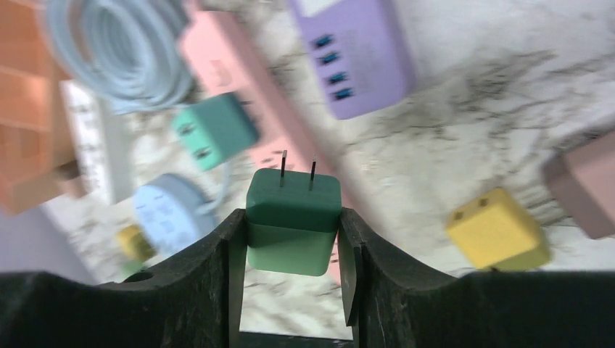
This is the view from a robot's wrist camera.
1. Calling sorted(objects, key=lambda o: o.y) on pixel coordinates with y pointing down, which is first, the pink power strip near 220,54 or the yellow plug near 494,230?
the pink power strip
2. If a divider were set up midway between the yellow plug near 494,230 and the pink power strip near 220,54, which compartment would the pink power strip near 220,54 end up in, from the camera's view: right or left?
left
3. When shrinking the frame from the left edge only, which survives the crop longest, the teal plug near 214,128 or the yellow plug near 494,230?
the yellow plug
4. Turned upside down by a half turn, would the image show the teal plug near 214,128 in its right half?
yes
